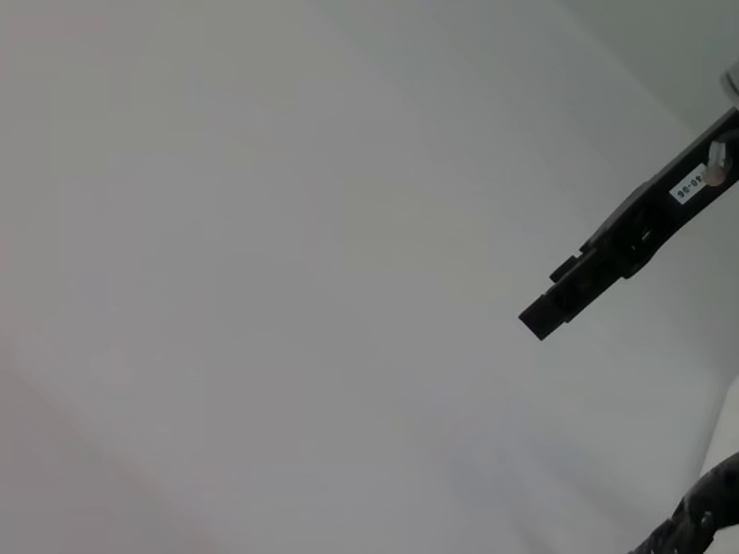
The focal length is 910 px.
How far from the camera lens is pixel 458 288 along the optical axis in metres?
0.667

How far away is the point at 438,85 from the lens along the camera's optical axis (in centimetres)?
77.4

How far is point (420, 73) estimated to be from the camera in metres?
0.769

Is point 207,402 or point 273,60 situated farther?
point 273,60

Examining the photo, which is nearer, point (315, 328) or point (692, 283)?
point (315, 328)

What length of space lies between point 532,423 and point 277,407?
0.204 meters

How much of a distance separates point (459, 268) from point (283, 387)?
0.648 ft

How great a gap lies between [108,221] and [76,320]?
7.1cm

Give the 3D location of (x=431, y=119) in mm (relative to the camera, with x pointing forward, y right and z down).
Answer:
(746, 51, -130)

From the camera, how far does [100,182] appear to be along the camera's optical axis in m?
0.545

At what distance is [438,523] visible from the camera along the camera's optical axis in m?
0.550

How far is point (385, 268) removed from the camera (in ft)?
2.087

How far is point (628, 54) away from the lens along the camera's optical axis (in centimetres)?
91.8

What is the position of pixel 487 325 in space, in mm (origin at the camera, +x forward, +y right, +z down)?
(664, 87, 36)

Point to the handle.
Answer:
(729, 510)

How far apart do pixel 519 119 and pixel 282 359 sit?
1.234 feet

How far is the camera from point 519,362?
2.177ft

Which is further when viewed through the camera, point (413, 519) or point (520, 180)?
point (520, 180)
